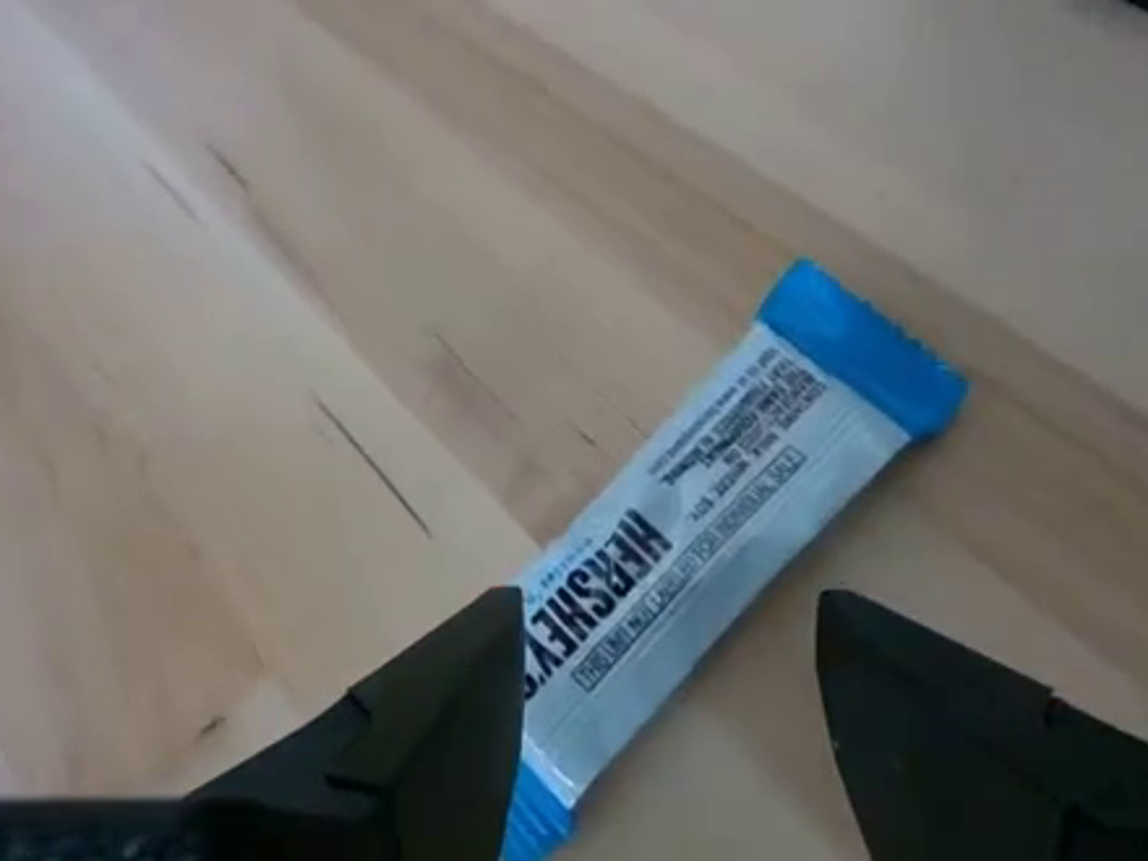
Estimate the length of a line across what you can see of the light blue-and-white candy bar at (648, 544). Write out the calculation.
Real size ~ 2.6 cm
Opposite edges: (598, 498), (733, 622)
Apparent size = sqrt((733 - 598)**2 + (622 - 498)**2) = 183 px
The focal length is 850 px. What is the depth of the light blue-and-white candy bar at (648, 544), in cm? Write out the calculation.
Distance = focal length * real size / apparent size = 850 * 2.6 / 183 = 12.1 cm
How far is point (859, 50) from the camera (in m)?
0.156
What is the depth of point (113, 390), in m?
0.162
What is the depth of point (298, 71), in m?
0.183
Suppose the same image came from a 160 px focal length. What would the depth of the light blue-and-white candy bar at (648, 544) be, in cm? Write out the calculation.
Distance = focal length * real size / apparent size = 160 * 2.6 / 183 = 2.3 cm
